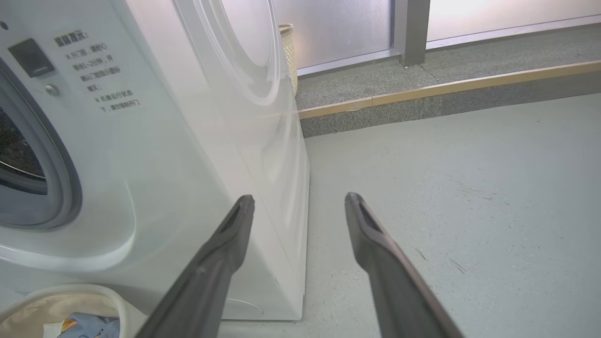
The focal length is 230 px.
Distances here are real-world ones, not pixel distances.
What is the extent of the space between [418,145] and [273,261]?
2.134 feet

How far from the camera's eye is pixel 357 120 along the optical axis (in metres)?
0.853

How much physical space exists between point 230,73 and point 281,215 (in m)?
0.205

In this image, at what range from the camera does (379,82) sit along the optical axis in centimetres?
86.9

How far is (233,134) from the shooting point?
0.699 ft

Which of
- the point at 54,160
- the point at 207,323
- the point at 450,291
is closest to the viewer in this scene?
the point at 207,323

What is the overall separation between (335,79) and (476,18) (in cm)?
61.6

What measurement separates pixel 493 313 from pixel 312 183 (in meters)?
0.474

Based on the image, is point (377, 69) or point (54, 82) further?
point (377, 69)

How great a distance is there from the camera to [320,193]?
0.655m

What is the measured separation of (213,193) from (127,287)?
272 millimetres

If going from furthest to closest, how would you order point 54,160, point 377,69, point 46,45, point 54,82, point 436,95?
point 377,69 → point 436,95 → point 54,160 → point 54,82 → point 46,45

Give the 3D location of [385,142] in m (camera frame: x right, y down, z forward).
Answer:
(0.299, -0.088, 0.787)

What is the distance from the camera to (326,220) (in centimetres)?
57.8

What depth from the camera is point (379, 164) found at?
708mm

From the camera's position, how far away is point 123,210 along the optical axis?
0.793 ft

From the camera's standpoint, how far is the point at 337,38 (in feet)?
3.254

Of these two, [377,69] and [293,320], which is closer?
[293,320]

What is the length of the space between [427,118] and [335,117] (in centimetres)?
33.5

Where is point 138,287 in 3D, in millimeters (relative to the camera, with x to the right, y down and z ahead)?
(-230, 172, 326)

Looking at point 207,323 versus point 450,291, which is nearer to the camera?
point 207,323

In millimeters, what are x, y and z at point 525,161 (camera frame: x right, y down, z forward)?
(609, -19, 594)

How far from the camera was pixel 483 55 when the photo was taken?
2.846 ft
